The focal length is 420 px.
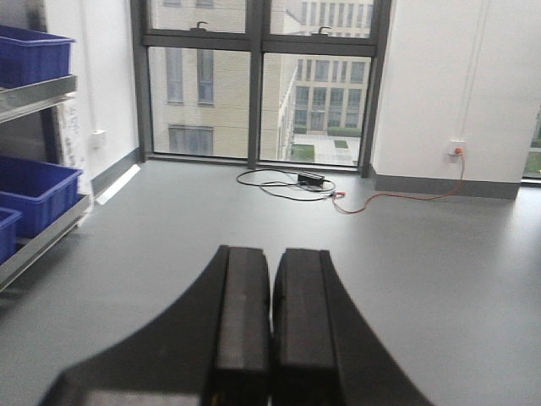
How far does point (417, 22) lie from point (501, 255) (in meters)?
1.41

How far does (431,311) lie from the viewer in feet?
5.28

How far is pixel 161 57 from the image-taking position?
293.0cm

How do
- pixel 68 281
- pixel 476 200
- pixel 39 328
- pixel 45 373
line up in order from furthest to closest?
1. pixel 476 200
2. pixel 68 281
3. pixel 39 328
4. pixel 45 373

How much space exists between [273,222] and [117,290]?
93.4cm

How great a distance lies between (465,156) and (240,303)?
2.99 m

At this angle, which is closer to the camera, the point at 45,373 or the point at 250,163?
the point at 45,373

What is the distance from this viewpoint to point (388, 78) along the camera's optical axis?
2.72m

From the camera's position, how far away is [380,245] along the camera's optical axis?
2094mm

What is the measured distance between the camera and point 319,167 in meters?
3.11

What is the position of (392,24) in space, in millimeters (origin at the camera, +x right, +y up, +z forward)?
(819, 990, 2603)

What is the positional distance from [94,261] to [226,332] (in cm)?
191.1

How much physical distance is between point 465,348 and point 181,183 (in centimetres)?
186.6

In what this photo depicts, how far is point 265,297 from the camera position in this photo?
96mm

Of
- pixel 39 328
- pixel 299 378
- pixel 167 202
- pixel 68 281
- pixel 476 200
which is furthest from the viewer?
pixel 476 200

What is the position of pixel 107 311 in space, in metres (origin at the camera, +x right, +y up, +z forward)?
(-0.555, -0.462, 1.528)

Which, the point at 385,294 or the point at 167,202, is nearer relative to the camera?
the point at 385,294

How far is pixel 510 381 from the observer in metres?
1.30

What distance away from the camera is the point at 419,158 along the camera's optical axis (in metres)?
2.77

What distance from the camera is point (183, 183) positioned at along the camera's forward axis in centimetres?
274.3

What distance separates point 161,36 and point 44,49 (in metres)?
1.39

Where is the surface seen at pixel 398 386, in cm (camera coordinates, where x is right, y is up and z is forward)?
(2.3, -3.4, 7.0)

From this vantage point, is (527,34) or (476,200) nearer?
(527,34)
